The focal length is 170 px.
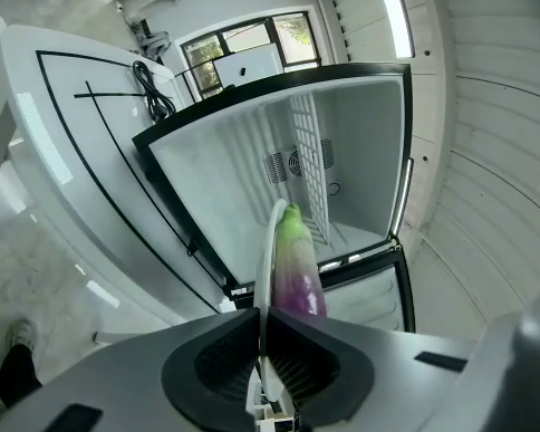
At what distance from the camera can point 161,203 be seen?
0.28 m

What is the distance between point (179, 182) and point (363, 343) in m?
0.31

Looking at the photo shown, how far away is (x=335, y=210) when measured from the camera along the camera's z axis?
0.54 meters

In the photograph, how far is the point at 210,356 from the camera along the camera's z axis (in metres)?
0.06

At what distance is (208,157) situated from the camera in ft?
1.42

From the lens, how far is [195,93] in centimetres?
235.0

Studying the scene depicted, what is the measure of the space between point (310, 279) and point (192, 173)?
0.31 metres

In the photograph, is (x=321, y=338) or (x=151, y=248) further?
(x=151, y=248)

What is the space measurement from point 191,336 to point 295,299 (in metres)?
0.07

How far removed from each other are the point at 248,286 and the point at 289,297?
0.35 m

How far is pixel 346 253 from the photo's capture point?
0.42 meters

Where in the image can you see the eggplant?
(296, 267)

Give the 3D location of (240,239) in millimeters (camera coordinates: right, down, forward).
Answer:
(-96, 76, 538)

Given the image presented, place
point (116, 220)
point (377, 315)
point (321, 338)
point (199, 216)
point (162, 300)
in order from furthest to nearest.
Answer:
point (377, 315) → point (199, 216) → point (162, 300) → point (116, 220) → point (321, 338)

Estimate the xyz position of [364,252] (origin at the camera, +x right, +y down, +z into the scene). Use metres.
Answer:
(0.249, 0.094, 0.409)

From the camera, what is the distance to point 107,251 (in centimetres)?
15.8

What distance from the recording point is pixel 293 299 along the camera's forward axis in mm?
105

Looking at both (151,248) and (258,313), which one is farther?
(151,248)

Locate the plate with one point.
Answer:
[264,260]
